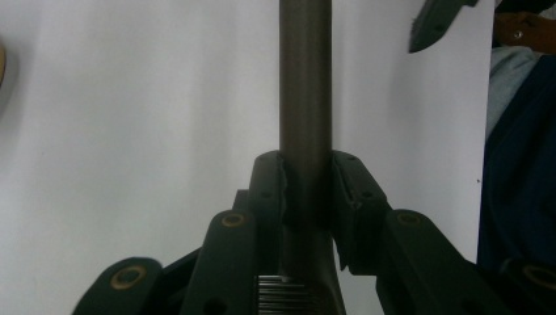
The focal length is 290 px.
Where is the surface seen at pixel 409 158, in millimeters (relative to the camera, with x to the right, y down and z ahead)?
(82, 0, 178)

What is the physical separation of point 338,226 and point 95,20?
20.3cm

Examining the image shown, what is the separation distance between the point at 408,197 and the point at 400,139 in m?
0.04

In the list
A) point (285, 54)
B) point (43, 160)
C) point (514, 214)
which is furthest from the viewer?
point (514, 214)

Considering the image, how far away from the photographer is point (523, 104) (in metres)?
0.27

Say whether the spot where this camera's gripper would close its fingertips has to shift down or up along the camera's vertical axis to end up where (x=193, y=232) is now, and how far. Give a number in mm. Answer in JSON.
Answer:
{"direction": "down", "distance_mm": 38}

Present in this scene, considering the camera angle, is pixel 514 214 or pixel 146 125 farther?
pixel 514 214

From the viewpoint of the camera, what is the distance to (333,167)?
86 millimetres

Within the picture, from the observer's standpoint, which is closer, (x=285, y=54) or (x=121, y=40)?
(x=285, y=54)

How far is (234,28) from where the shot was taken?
0.19 metres

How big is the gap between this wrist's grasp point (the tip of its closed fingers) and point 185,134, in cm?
9.5

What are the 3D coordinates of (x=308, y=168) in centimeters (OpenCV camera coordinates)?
(0.9, 0.3, 8.3)

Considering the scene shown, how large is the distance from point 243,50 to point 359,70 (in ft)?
0.25

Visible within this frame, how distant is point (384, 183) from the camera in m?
0.18

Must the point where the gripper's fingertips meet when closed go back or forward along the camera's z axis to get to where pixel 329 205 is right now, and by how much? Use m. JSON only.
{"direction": "back", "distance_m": 0.028}

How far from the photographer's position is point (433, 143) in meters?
0.18

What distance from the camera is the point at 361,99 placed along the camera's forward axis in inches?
7.17

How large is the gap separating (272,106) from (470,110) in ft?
0.42

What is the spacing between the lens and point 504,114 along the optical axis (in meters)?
0.27

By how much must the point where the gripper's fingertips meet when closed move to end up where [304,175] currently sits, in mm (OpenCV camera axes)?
(-2, -2, -30)

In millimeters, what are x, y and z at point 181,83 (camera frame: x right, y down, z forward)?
(-62, -47, 181)

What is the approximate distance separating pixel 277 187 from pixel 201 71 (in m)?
0.13

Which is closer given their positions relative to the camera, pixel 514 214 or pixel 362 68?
pixel 362 68

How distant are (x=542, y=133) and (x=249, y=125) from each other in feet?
0.84

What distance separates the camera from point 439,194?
6.90 inches

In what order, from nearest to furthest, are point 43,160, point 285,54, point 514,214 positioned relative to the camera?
point 285,54, point 43,160, point 514,214

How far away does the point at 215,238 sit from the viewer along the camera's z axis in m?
0.06
